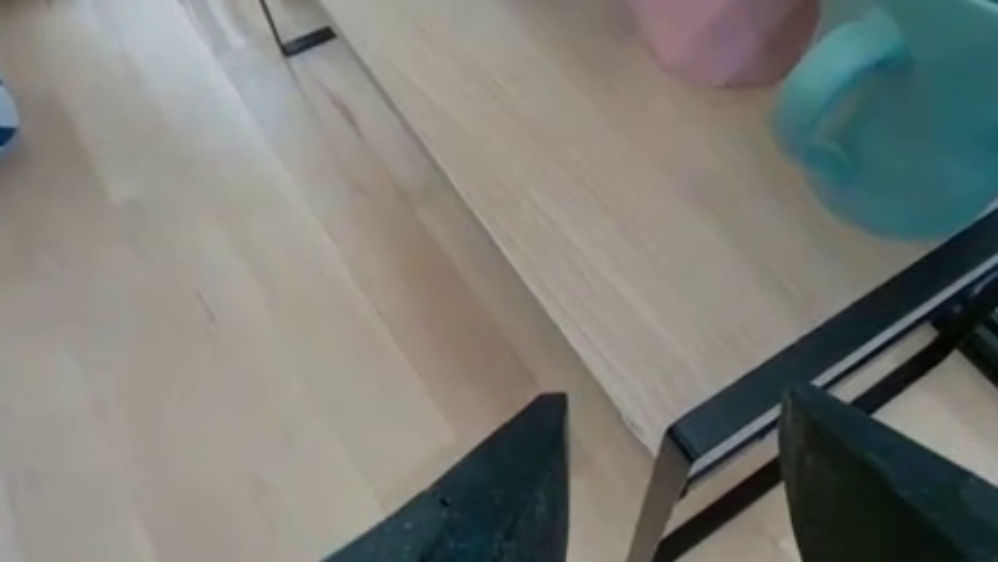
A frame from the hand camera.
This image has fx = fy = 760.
Which sideways error, left or right from the camera's view, does the gripper have when the green mug at (952,35) is the reference? left
Seen from the wrist camera, should the robot steer its gripper right or left to approach the green mug at (952,35)? right
